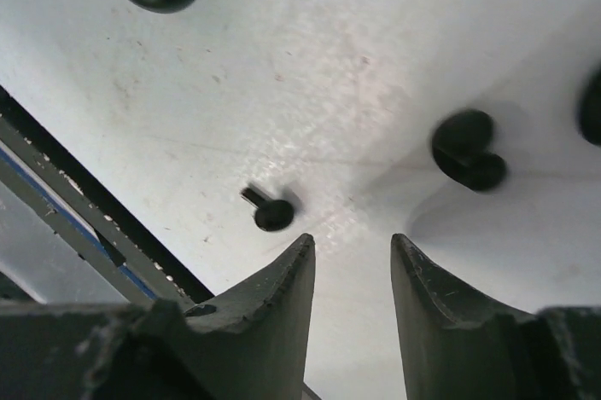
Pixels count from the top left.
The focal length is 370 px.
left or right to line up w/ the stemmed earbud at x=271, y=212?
Left.
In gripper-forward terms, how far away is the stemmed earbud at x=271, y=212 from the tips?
21 millimetres.
